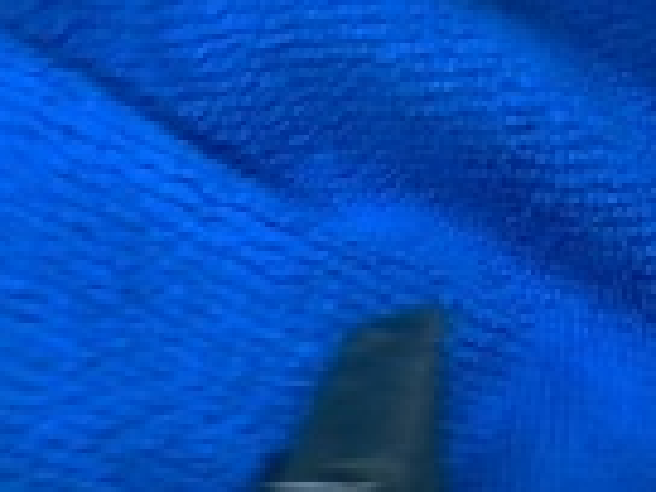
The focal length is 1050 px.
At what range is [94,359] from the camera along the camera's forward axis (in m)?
0.094

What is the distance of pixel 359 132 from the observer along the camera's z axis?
0.099 meters

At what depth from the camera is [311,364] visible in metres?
0.094

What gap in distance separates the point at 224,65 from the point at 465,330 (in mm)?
33

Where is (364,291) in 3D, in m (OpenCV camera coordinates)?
(0.004, 0.004, 0.096)

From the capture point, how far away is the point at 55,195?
0.320 feet

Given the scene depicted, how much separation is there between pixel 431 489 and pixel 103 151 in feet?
0.141

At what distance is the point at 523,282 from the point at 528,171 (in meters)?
0.010

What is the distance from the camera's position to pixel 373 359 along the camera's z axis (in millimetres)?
88

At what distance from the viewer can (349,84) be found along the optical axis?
99mm

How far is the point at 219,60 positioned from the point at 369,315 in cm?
2.7

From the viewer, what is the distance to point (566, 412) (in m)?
0.091

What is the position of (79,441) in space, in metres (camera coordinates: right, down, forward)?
(-0.020, 0.017, 0.092)

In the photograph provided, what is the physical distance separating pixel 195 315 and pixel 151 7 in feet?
0.096

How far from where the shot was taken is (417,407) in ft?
0.259

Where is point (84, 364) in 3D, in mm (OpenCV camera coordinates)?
(-20, 10, 94)

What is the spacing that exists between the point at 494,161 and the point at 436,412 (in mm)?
25

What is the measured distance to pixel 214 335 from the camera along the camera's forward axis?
3.73 inches
